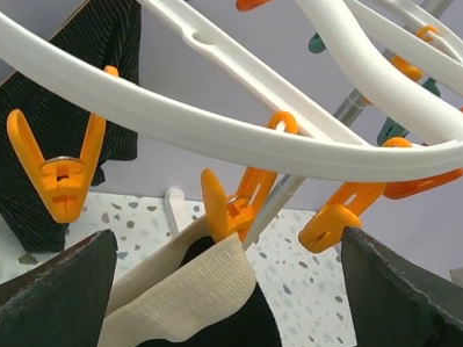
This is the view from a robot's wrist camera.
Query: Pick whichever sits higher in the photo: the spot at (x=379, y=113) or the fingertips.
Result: The spot at (x=379, y=113) is higher in the photo.
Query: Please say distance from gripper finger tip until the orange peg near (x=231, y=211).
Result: That's about 0.06 m.
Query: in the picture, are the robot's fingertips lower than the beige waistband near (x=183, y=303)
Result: No.
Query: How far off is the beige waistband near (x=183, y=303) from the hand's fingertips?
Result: Around 0.08 m, I'd say.
